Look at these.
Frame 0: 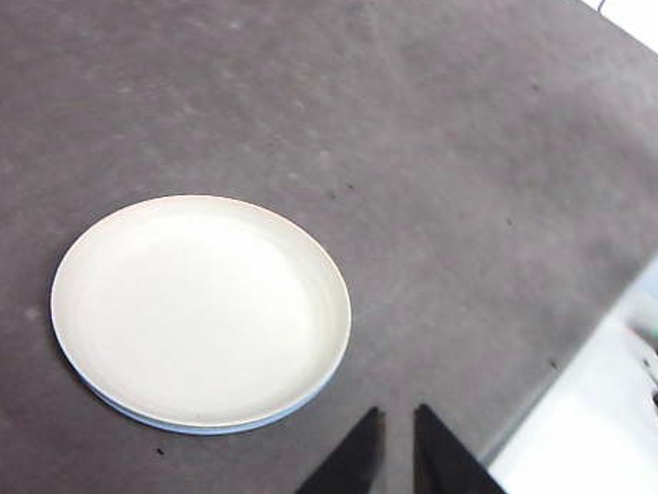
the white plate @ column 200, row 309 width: 21.1 cm
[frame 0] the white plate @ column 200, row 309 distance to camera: 49.4 cm
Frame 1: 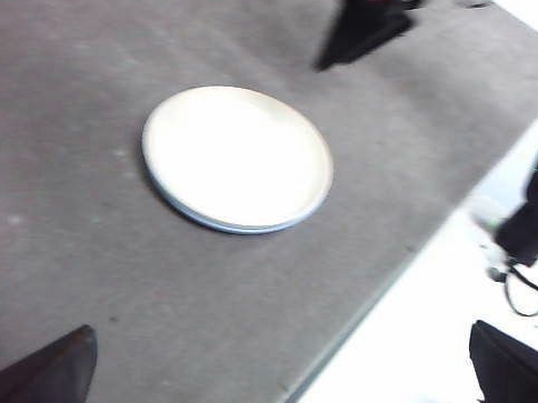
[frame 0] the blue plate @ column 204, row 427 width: 21.1 cm
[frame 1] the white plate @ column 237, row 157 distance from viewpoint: 56.9 cm
